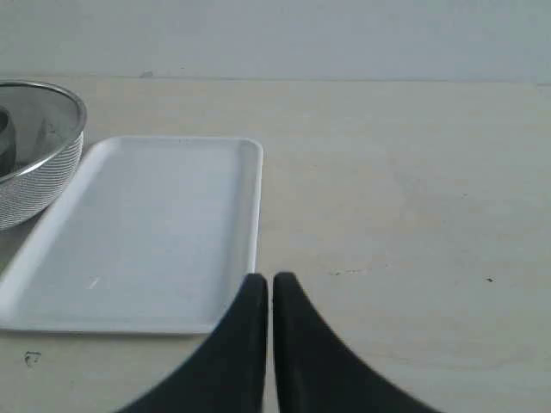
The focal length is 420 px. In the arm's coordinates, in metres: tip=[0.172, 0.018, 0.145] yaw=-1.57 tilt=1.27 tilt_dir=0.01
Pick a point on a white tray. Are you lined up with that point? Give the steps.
White tray: at (147, 228)
Going straight down, the gripper lands: below the image
Error right in the image ≈ -0.112 m
Error up in the image ≈ 0.204 m
Image right, in the arm's axes = (cos(yaw), sin(yaw)) = (cos(-1.57), sin(-1.57)) = (0.001, -1.000)
Image up, in the arm's axes = (-sin(yaw), cos(yaw)) = (1.000, 0.001)
Move = error right * image right + error up * image up = -0.112 * (0.001, -1.000) + 0.204 * (1.000, 0.001) = (0.204, 0.112) m
Goal = tip + move = (0.172, 0.018) + (0.204, 0.112) = (0.376, 0.130) m
Length of the move = sqrt(0.204^2 + 0.112^2) = 0.233 m
Lined up (within 0.02 m)? 0.233 >= 0.02, so no
